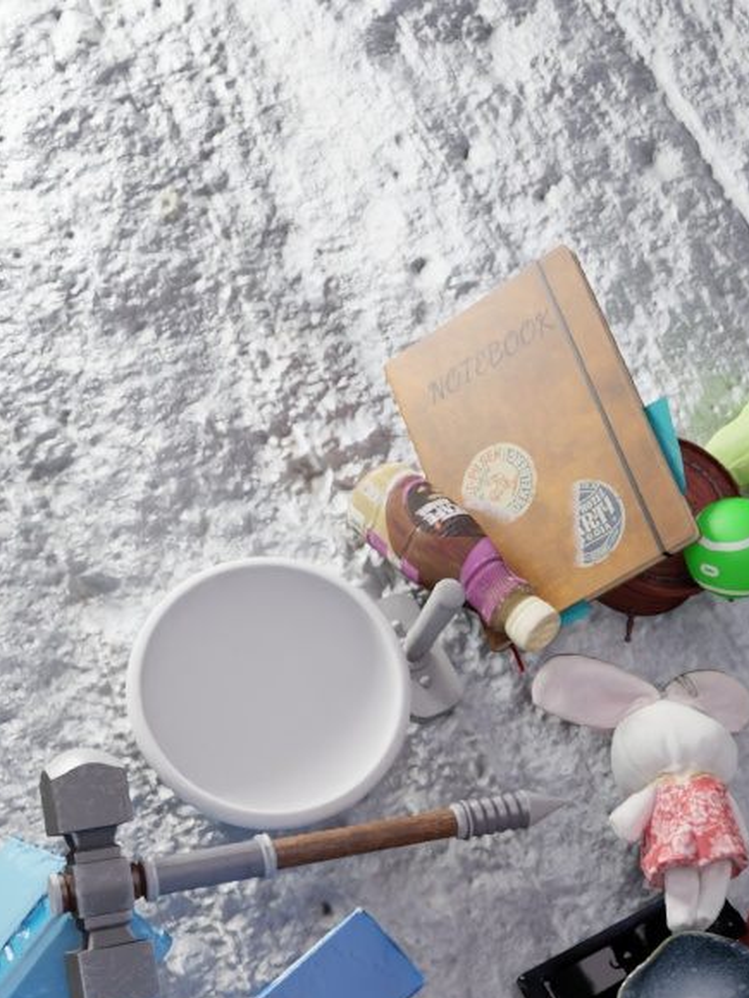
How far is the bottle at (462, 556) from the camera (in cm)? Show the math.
Opposite edges: (359, 479), (551, 640)
Physical span ≈ 16.5 cm
Span in pixels = √((551 − 359)² + (640 − 479)²) = 251 px
Focal length ≈ 1580 px
Depth = focal length × physical span ÷ span in pixels = 1580 × 16.5 ÷ 251 = 103.9 cm
